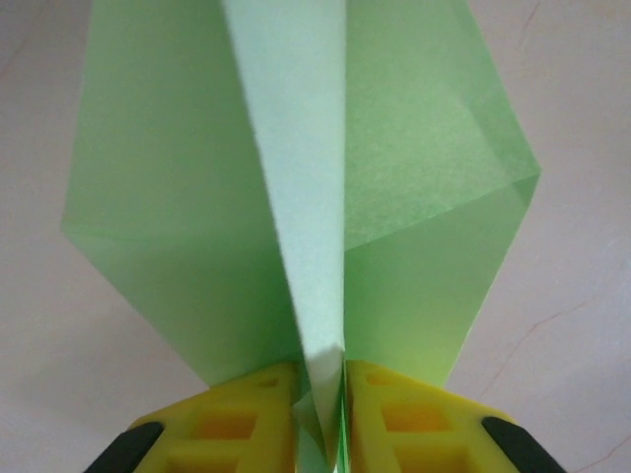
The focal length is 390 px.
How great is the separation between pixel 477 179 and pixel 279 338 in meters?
0.06

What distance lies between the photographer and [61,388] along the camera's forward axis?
0.10 meters

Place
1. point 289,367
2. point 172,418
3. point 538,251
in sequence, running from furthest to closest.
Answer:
point 538,251 > point 289,367 > point 172,418

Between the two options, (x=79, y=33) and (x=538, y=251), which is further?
(x=538, y=251)

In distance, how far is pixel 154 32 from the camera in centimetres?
7.9

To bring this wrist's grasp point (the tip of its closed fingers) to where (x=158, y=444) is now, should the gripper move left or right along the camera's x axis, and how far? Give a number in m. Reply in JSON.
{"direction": "left", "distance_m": 0.026}

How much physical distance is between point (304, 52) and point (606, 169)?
86 mm

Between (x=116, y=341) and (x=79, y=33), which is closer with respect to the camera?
(x=79, y=33)

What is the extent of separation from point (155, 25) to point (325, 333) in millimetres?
73

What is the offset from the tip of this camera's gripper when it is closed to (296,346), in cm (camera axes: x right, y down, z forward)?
(-0.7, -0.7, 0.6)

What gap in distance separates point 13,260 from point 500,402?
0.473ft

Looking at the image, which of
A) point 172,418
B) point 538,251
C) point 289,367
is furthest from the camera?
point 538,251

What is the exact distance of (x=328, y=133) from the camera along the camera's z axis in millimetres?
87

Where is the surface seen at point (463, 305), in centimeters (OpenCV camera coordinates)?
(4.1, 1.9, 10.7)

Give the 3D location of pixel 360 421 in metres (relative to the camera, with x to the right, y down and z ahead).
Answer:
(0.007, 0.031, 0.064)

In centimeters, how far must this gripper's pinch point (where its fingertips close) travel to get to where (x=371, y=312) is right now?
2.2

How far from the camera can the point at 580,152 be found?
10.0cm

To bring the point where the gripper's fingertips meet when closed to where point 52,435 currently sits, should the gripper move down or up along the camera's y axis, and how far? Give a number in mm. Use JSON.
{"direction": "down", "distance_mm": 22}

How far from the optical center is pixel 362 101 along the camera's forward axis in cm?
8.8

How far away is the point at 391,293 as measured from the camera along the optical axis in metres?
0.10

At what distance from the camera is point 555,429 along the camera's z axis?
5.15 inches

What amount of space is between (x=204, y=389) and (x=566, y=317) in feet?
0.36

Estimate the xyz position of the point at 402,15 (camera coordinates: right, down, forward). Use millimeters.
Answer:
(19, -48, 83)

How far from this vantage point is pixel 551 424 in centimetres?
13.0

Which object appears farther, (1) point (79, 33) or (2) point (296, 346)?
(2) point (296, 346)

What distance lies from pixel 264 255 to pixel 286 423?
0.04m

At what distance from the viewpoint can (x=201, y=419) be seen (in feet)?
0.22
